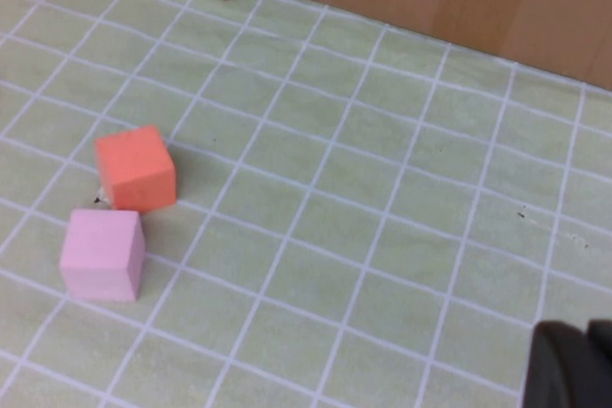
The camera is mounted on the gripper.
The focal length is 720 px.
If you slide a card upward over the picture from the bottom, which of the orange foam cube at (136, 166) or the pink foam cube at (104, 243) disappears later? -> the orange foam cube
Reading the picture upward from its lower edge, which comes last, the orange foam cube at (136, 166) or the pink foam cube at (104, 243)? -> the orange foam cube
